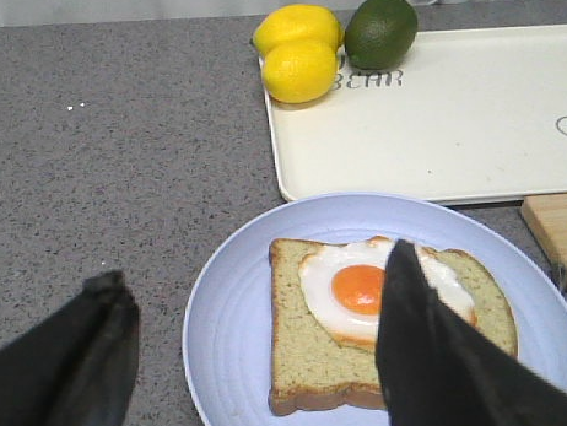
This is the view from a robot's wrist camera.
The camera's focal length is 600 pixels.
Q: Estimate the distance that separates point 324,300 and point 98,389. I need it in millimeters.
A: roughly 273 millimetres
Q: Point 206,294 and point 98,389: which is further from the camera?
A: point 206,294
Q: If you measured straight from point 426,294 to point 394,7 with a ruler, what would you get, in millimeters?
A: roughly 526 millimetres
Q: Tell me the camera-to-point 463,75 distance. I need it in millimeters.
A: roughly 603 millimetres
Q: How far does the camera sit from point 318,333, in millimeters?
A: roughly 351 millimetres
